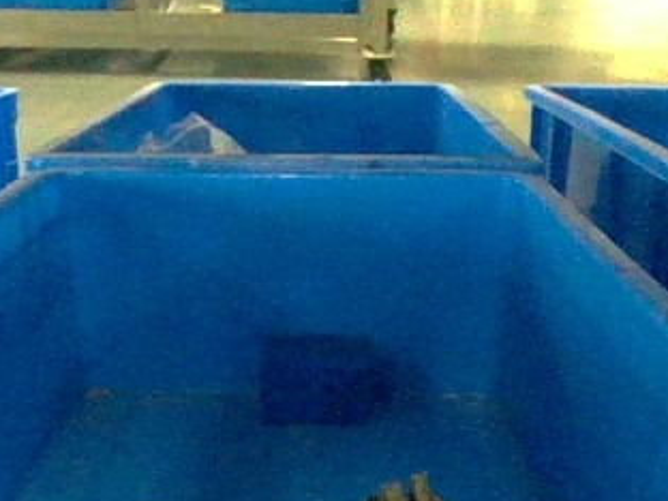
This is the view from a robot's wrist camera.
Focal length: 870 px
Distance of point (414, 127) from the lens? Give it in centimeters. Approx. 100.6 centimetres
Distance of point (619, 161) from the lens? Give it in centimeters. Approx. 71.2 centimetres
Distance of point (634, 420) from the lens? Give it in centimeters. Approx. 33.4 centimetres
